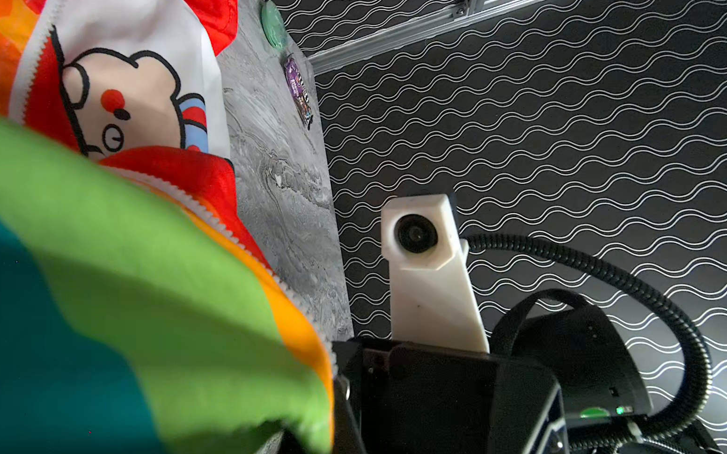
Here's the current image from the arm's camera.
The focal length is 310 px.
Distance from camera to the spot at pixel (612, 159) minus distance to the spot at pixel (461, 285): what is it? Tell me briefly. It's 504 millimeters deeper.
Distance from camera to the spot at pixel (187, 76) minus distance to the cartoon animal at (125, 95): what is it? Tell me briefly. It's 29 millimeters deeper.
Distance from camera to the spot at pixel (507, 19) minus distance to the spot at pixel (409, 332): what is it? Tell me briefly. It's 534 millimeters deeper.
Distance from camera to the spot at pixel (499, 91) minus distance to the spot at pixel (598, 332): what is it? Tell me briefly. It's 500 millimeters deeper.
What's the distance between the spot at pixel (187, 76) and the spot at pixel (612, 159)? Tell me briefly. Around 764 millimeters.
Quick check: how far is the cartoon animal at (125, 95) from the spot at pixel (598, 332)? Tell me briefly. 303 millimeters or so.
